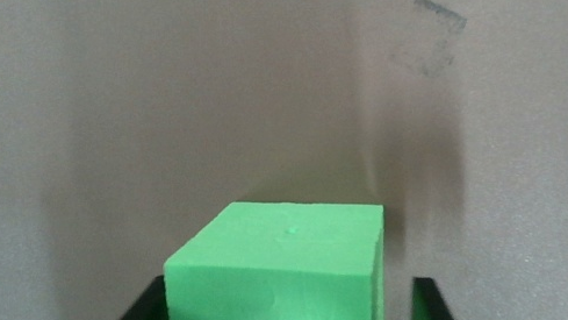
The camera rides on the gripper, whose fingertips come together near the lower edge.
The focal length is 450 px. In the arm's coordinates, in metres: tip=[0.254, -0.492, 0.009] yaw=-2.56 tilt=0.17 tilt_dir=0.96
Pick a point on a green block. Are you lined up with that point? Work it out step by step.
Green block: at (278, 318)
Going straight down, the gripper lands at: (294, 308)
Offset right in the picture ≈ 0.006 m (as if seen from straight overhead; perspective puts the point's pixel left of the landing spot)
Offset up in the picture ≈ 0.021 m (as if seen from straight overhead; perspective puts the point's pixel below the landing spot)
Picture right, in the arm's axes = (cos(yaw), sin(yaw)) = (cos(-2.56), sin(-2.56)) = (-0.836, -0.549)
Picture up, in the arm's axes = (-sin(yaw), cos(yaw)) = (0.549, -0.836)
Move = offset right · picture right + offset up · picture up = 0.006 · (-0.836, -0.549) + 0.021 · (0.549, -0.836) = (0.007, -0.021) m
New position = tip + move = (0.254, -0.492) + (0.007, -0.021) = (0.261, -0.513) m
Length of the move = √(0.007² + (-0.021)²) = 0.022 m
Lined up (within 0.02 m)? 0.022 ≥ 0.02, so no
